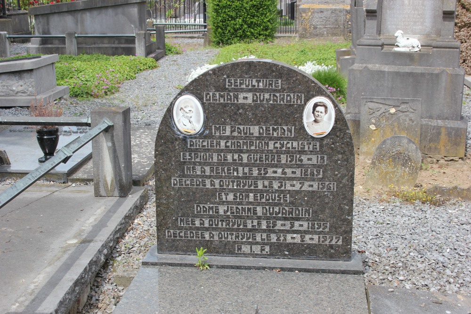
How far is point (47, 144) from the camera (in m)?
4.99
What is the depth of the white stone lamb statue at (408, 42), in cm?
645.3
